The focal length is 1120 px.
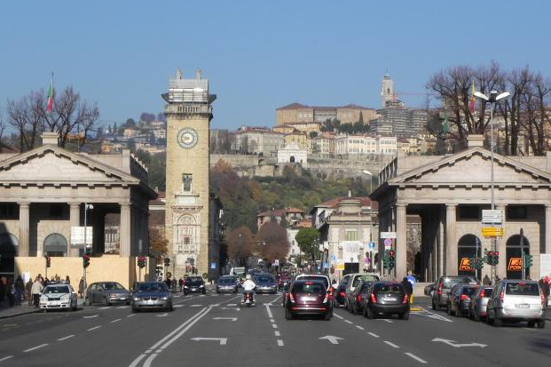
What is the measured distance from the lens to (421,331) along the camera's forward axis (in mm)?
36383

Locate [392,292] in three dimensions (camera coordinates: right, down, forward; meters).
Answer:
(4.74, 4.42, 45.35)

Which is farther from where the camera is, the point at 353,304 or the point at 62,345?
the point at 353,304

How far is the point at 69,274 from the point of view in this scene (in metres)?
77.5

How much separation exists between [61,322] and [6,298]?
2843cm

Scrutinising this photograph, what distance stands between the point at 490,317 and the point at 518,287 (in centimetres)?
281

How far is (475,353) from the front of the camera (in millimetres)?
27253

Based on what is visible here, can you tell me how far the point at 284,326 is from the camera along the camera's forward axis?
38674 millimetres

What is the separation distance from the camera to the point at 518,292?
40426mm

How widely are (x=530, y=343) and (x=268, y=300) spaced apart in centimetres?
4099

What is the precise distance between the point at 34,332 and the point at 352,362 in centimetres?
1565

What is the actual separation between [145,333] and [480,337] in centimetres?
1032

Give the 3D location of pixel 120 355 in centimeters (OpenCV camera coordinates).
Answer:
(-362, 399, 2602)

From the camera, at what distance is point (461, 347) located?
29.1 metres

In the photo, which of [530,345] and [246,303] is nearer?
[530,345]

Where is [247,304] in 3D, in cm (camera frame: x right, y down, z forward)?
(-142, 622, 5767)

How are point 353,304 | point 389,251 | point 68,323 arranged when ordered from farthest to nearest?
point 389,251 > point 353,304 > point 68,323

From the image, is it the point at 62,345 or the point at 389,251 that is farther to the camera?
the point at 389,251

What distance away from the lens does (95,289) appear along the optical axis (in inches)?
2603

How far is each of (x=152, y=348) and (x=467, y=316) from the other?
81.4 ft

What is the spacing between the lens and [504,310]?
133ft

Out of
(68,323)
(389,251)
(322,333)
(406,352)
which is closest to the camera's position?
(406,352)

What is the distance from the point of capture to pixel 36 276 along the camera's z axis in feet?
231
